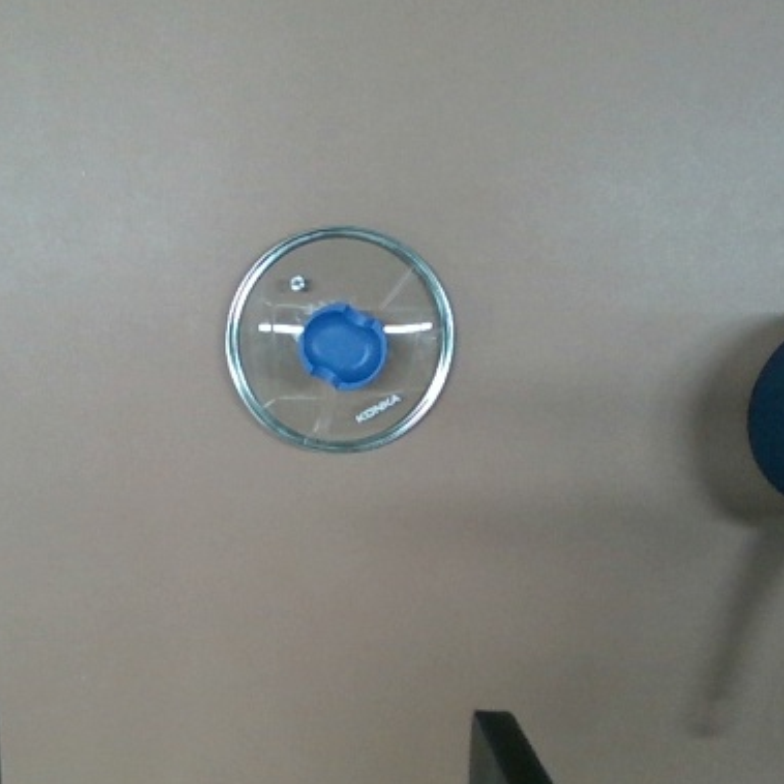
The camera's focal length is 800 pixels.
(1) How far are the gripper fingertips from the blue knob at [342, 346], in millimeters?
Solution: 427 millimeters
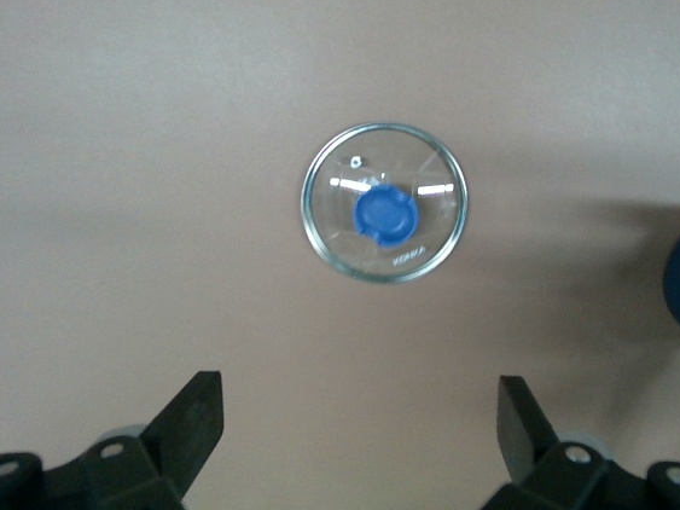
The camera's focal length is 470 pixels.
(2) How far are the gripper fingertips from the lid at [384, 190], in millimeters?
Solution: 295 millimeters
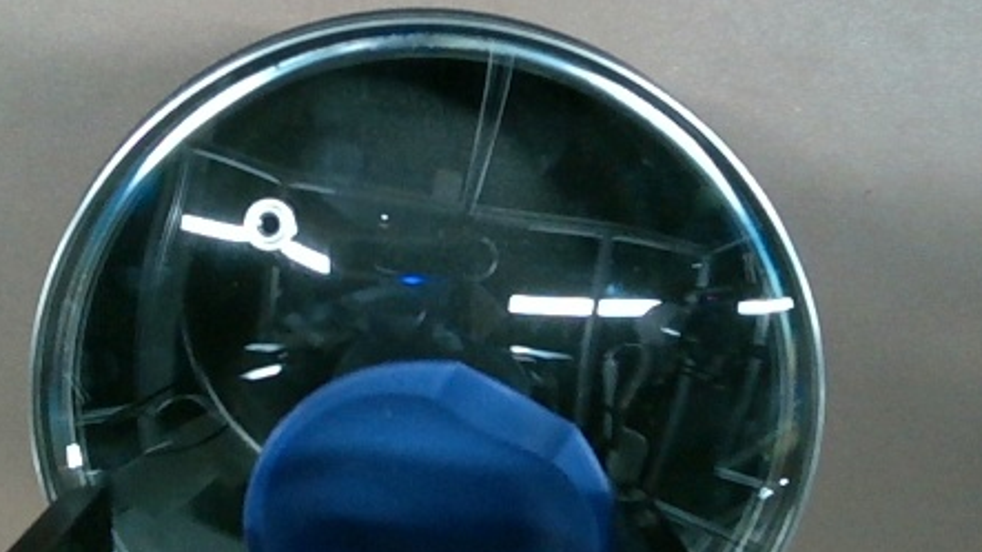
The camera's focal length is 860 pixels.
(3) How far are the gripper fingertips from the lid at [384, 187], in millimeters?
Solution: 78 millimeters
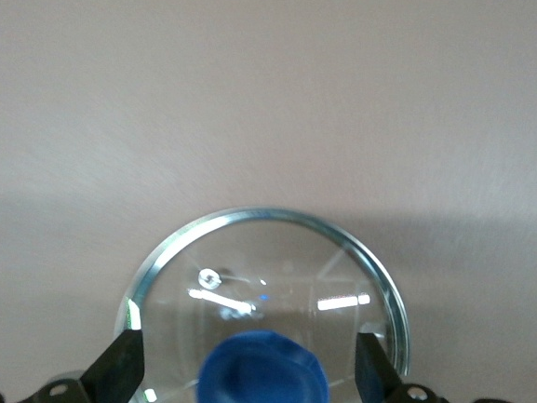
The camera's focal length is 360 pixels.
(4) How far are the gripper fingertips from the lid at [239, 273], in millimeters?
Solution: 61 millimeters
